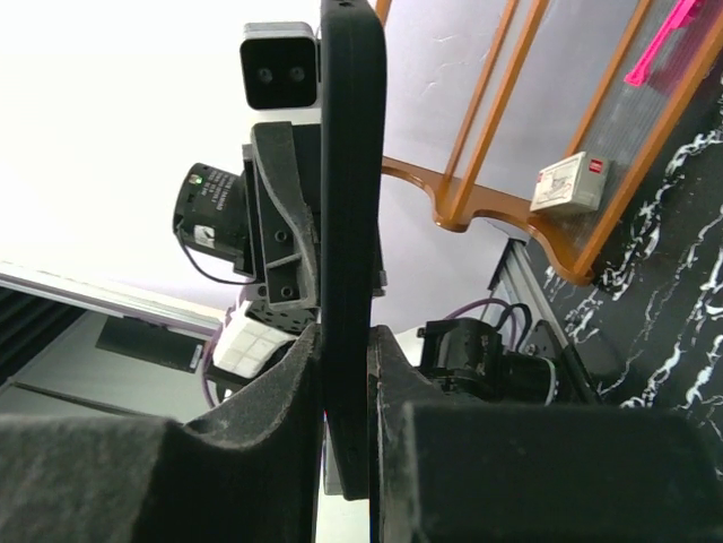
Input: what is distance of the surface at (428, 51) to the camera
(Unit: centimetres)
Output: 66.9 cm, roughly.
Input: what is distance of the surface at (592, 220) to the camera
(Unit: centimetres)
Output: 50.9 cm, roughly.
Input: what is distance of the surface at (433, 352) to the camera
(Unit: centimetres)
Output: 50.1 cm, roughly.
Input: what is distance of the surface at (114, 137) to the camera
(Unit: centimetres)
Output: 75.3 cm, roughly.
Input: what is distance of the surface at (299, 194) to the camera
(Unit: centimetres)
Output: 24.4 cm, roughly.
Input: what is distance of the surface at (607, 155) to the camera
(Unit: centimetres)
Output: 51.8 cm, roughly.
